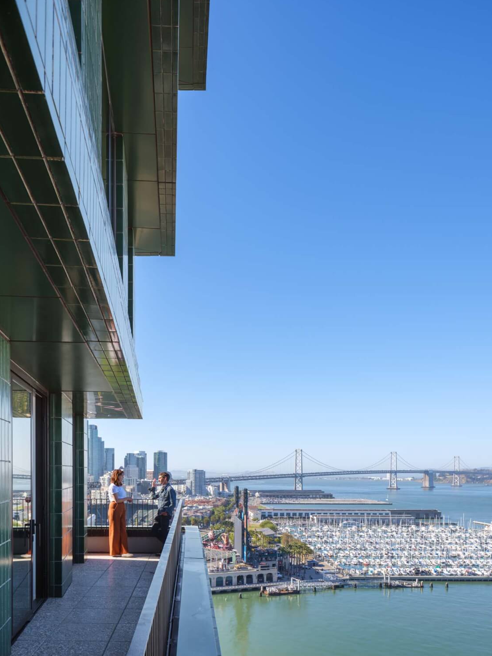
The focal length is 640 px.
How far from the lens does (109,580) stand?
8.96 meters

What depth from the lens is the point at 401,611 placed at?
74987mm

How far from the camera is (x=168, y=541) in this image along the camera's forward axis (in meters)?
5.56

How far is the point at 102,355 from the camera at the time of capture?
225 inches

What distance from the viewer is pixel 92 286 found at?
11.8ft

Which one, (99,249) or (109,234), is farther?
(109,234)

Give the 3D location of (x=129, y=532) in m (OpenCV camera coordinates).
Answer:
(-2.13, 3.74, 11.62)

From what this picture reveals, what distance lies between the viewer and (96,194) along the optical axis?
3.14 meters

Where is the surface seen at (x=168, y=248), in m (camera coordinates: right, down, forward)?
(-1.39, -1.43, 11.53)

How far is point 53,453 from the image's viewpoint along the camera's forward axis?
26.7 ft

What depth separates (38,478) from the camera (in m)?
7.84

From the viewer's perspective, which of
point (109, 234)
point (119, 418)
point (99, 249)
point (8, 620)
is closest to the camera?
point (99, 249)

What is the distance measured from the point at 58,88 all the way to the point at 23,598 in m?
6.09

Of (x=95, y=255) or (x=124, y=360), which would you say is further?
(x=124, y=360)

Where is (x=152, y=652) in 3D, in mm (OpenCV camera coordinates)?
(-437, 1514, 2961)

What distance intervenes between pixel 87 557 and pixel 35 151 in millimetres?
10583

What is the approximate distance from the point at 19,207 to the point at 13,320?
2.17 m

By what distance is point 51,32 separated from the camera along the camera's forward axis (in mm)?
1815

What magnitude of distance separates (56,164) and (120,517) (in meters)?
9.36

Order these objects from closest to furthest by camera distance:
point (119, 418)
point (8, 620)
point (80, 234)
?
point (80, 234) < point (8, 620) < point (119, 418)

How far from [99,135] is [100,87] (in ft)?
2.80

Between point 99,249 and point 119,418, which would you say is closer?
point 99,249

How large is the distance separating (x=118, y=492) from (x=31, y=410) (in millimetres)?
3287
